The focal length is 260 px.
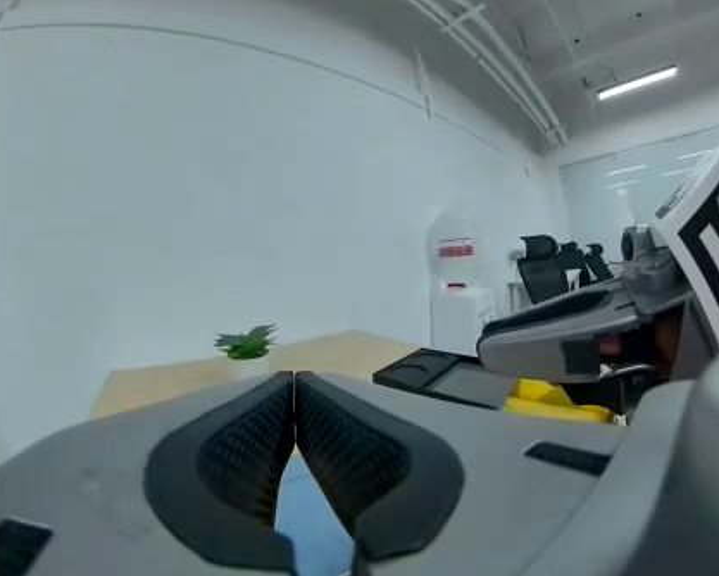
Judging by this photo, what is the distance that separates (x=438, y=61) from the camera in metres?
1.90

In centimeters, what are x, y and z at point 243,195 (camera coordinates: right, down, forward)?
(-41.2, -33.5, 83.9)

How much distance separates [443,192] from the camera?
5.666 feet

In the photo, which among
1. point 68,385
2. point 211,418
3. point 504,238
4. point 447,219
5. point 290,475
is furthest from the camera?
point 504,238

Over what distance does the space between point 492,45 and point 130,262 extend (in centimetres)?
286.3

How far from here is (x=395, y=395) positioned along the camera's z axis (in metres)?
0.09

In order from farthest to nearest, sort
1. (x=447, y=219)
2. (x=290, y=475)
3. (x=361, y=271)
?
(x=447, y=219)
(x=361, y=271)
(x=290, y=475)

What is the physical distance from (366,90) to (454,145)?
0.93 metres

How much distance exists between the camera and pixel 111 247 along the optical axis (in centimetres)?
55.5

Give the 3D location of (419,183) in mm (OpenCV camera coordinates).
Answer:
(388, -622, 1543)

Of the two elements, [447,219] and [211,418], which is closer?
[211,418]

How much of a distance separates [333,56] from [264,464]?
1689 millimetres

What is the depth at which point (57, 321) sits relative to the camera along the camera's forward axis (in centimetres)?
45.5

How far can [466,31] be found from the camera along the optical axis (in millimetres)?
1431

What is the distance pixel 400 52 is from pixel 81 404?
2.69 meters

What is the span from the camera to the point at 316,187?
41.35 inches

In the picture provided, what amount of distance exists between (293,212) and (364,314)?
57.4cm

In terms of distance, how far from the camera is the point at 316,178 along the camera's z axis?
1.05 m

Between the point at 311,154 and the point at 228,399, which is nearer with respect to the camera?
the point at 228,399

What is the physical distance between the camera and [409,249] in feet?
4.80

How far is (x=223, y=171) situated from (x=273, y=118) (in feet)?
1.14

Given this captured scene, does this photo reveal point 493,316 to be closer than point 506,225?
Yes

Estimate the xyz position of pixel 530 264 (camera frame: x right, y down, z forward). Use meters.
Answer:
(1.126, -0.120, 1.656)
